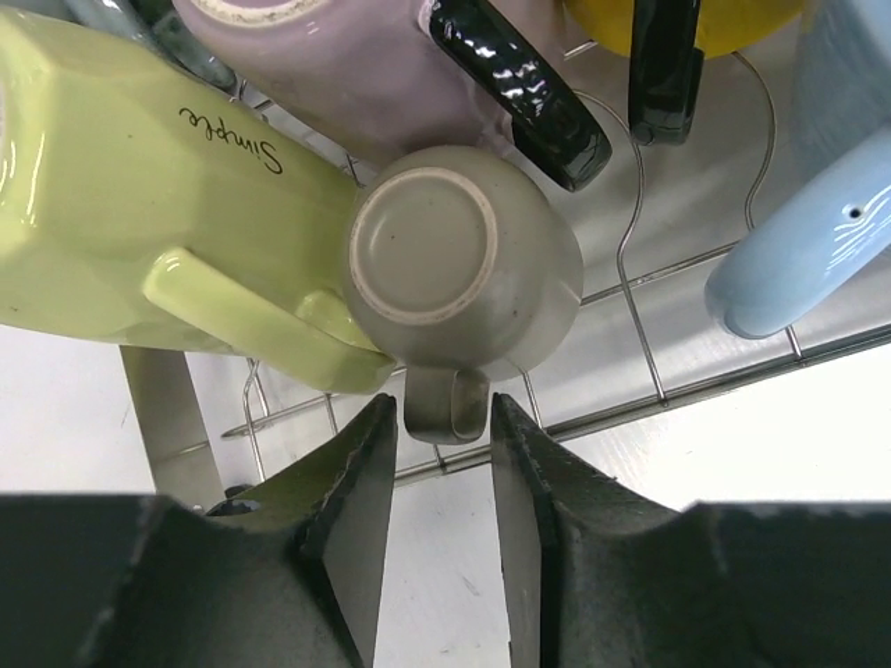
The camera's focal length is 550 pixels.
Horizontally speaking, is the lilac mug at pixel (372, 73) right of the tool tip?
no
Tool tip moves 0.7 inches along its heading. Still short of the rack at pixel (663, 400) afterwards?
yes
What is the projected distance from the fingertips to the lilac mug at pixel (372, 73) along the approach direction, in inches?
About 1.8 inches, forward only.
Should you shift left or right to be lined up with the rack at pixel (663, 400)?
Right, no doubt.
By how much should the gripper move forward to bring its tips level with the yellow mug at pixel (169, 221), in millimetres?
The yellow mug at pixel (169, 221): 12 millimetres.
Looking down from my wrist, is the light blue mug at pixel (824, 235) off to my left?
no
